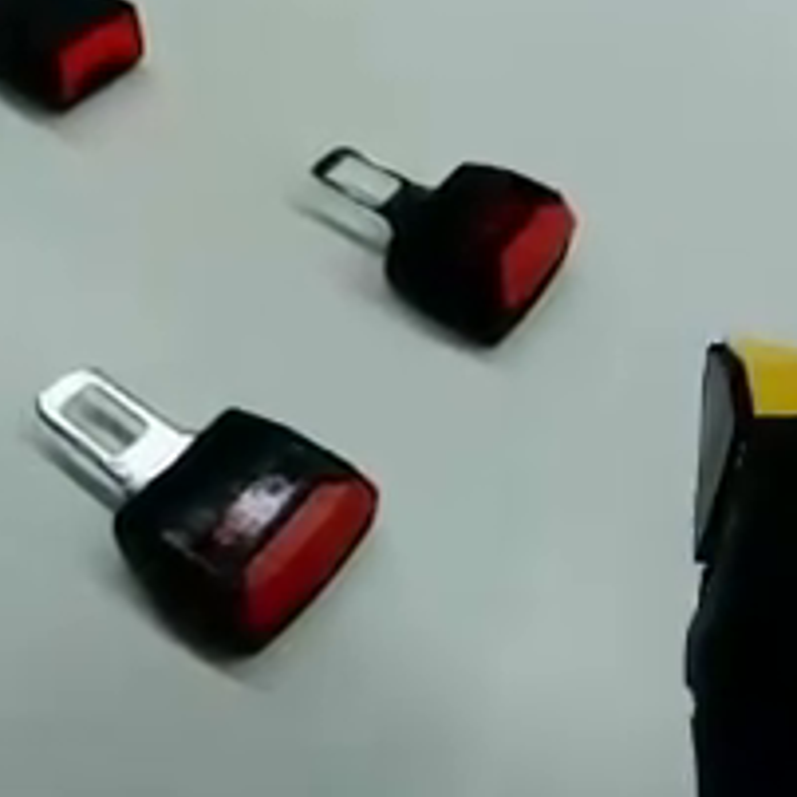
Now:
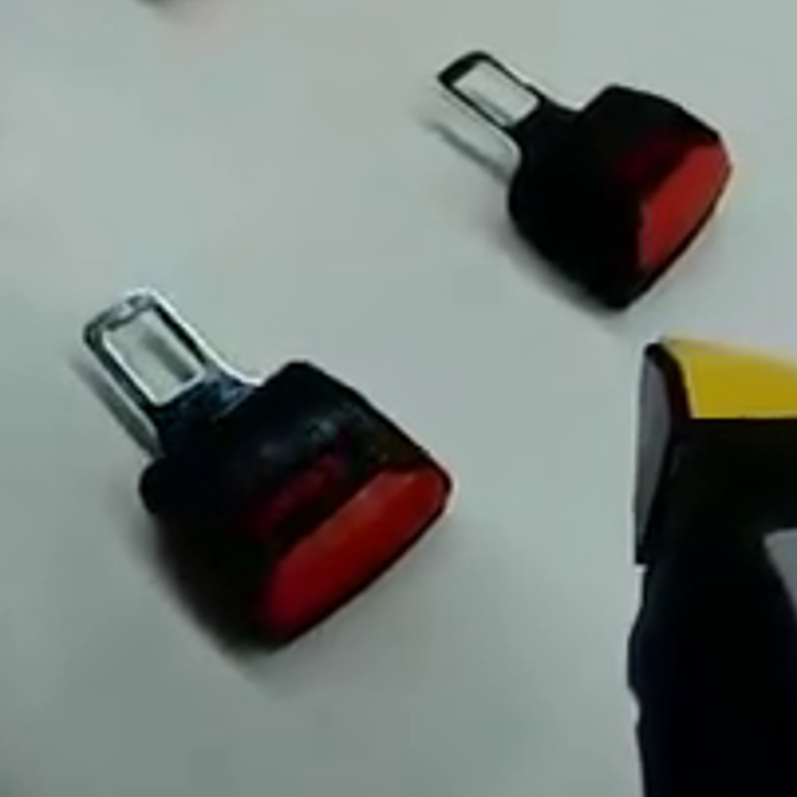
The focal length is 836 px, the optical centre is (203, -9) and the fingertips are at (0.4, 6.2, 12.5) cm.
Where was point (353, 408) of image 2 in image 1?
[287, 440]
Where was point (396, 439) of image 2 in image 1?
[328, 460]
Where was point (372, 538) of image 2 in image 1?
[321, 546]
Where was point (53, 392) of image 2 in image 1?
[11, 463]
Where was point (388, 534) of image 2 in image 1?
[333, 542]
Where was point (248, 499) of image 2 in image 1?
[212, 524]
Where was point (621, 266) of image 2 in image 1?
[490, 310]
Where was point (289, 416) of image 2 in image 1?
[233, 453]
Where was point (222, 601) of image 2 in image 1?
[198, 619]
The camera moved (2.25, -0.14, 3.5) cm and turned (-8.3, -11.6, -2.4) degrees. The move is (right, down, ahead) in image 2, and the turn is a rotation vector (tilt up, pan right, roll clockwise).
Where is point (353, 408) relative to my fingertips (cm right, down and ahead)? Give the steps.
Match in image 1: (287, 440)
Lens distortion: too large to triangulate
Depth by eye ≈ 15.4 cm
Right of the camera ≈ 3.1 cm
Down from the camera ≈ 8.6 cm
From the fingertips = (right, down, depth) - fingertips = (3.1, 8.6, 15.4) - (0.4, 6.2, 12.5) = (2.7, 2.4, 2.9) cm
Between the fingers? no
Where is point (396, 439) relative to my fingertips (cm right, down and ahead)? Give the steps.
Match in image 1: (328, 460)
Lens distortion: too large to triangulate
Depth by eye ≈ 14.7 cm
Right of the camera ≈ 3.9 cm
Down from the camera ≈ 9.0 cm
From the fingertips = (right, down, depth) - fingertips = (3.9, 9.0, 14.7) - (0.4, 6.2, 12.5) = (3.5, 2.8, 2.2) cm
Between the fingers? no
